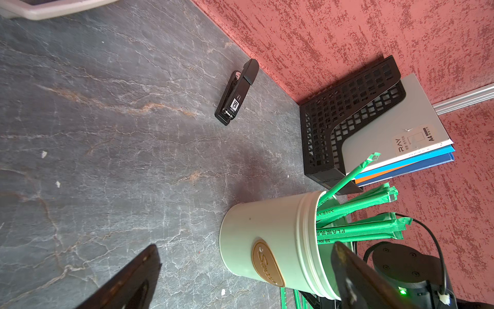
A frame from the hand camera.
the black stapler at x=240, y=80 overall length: 14.6 centimeters
